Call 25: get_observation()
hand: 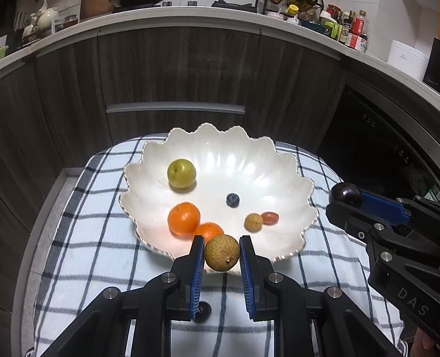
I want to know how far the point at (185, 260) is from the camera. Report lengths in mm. 89
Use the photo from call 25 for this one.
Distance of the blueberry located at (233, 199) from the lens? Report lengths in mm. 303
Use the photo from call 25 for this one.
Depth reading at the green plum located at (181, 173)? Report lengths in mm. 297
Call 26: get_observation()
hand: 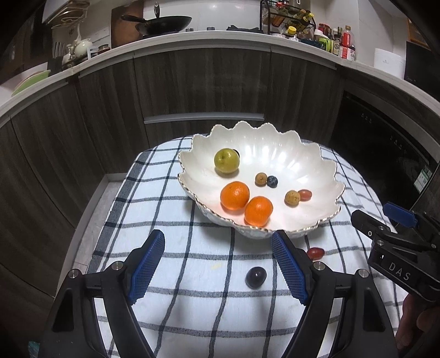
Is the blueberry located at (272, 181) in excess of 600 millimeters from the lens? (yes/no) no
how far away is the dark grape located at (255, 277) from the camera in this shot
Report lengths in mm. 176
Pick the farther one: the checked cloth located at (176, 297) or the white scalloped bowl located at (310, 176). white scalloped bowl
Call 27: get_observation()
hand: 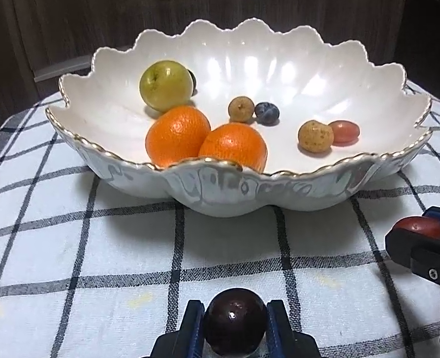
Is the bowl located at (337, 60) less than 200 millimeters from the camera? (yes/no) no
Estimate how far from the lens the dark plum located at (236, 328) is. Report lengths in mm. 97
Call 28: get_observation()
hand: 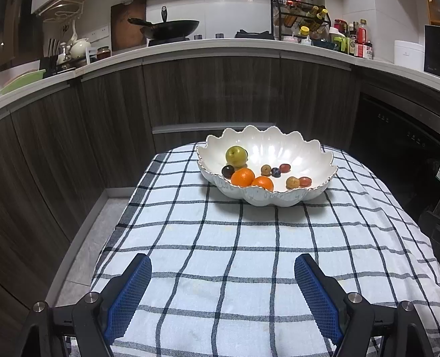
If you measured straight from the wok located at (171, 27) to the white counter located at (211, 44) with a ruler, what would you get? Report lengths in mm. 327
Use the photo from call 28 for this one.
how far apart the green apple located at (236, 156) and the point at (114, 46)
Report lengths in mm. 1356
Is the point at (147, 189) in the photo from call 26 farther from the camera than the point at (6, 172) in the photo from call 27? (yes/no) yes
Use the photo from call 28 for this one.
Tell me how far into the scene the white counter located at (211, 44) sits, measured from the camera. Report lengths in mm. 699
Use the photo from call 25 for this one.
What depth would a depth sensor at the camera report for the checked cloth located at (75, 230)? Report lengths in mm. 237
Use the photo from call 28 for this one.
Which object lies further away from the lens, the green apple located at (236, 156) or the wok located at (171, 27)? wok
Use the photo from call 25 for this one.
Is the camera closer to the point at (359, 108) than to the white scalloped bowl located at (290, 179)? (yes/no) no
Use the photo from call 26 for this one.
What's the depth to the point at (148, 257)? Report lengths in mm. 82
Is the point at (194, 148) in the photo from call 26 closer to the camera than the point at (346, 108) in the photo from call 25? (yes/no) yes
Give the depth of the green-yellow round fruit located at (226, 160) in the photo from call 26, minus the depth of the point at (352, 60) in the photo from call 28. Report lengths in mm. -381
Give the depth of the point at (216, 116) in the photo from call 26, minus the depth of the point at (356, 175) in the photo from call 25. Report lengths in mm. 124
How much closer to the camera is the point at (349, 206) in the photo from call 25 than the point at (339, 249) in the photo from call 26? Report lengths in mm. 93
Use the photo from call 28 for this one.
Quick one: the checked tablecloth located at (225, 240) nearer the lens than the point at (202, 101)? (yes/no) yes
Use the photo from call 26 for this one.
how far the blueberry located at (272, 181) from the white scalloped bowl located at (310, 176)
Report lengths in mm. 89
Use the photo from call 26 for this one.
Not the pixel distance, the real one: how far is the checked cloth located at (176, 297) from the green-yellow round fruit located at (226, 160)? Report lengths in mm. 232
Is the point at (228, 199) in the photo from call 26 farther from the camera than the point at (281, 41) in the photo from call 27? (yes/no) no
